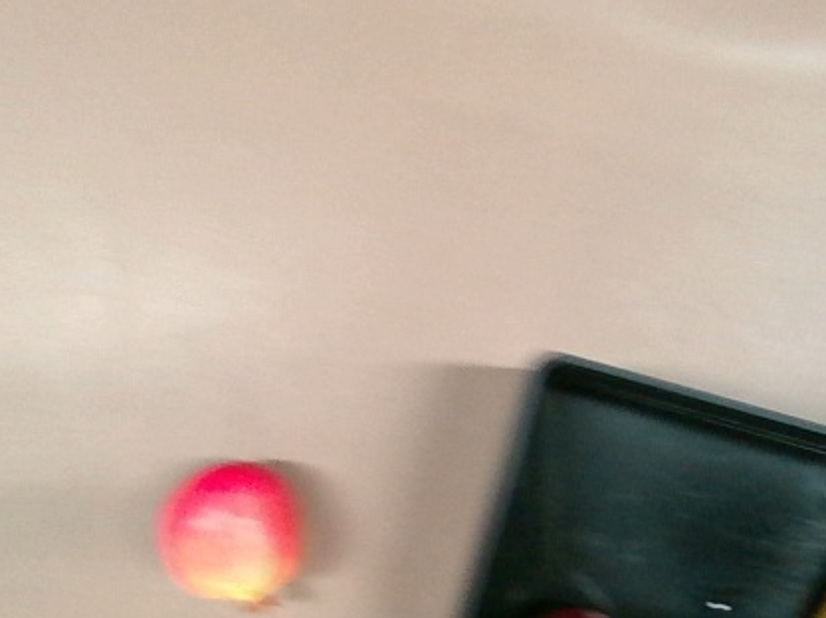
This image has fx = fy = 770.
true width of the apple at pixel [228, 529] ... 0.077 m.
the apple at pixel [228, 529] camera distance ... 0.407 m.
